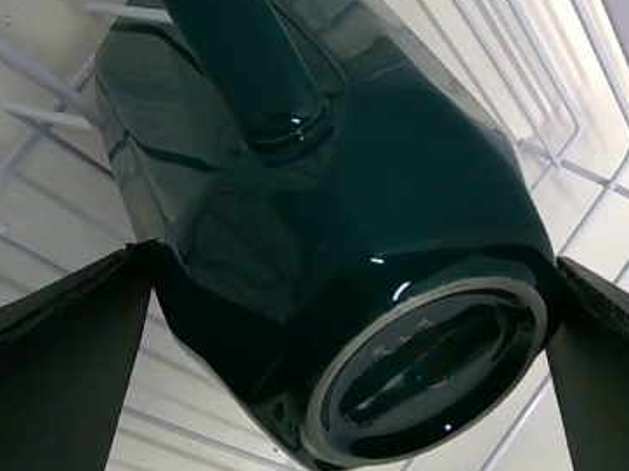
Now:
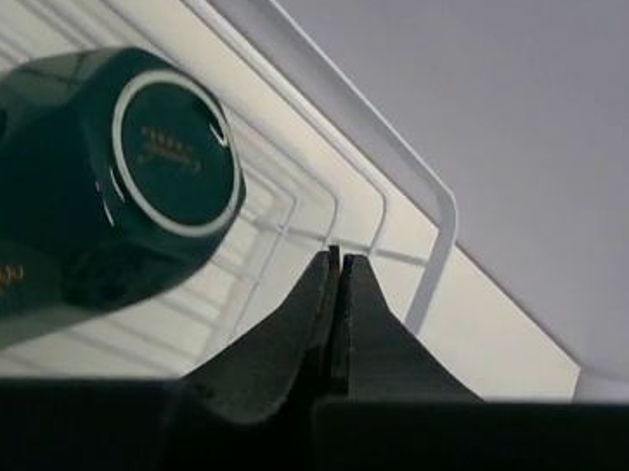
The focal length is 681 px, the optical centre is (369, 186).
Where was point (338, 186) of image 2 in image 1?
[611, 121]
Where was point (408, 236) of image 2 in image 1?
out of view
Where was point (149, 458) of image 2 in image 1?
on the gripper
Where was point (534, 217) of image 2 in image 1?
out of view
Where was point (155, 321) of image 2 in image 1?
hidden
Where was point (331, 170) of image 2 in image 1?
[610, 101]
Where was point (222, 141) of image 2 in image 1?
moved
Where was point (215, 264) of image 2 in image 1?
hidden
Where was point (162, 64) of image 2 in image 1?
moved
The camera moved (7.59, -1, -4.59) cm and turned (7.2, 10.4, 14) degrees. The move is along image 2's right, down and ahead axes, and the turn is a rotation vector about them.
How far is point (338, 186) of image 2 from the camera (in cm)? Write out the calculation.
In image 1: (611, 121)
Lens distortion: small
Corrected for the turn = (611, 121) rotated by (-7.2, -10.4, -14) degrees = (467, 168)
Parallax in x = 467 - 338 = 129 px
Pixels from centre = 467 - 369 = 98 px
Depth = (focal length * move right - pixels from centre * move ahead) / parallax = (681 * 7.59 - 98 * (-4.59)) / 129 = (5168.79 - (-449.82)) / 129 = 5618.61 / 129 = 43.6 cm
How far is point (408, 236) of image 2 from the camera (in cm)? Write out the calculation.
In image 1: out of view, so can't triangulate
Depth by eye ≈ 49.5 cm
